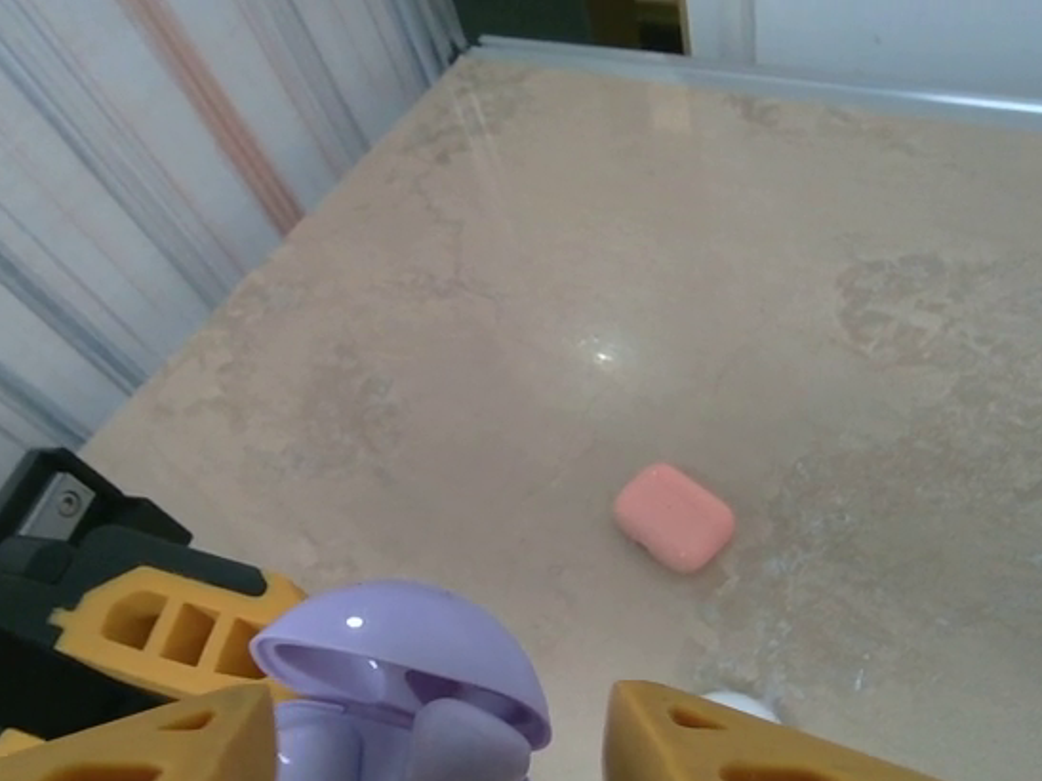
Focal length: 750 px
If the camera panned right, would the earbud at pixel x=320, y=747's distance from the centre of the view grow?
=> yes
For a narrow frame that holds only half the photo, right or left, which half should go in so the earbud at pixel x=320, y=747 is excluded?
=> right
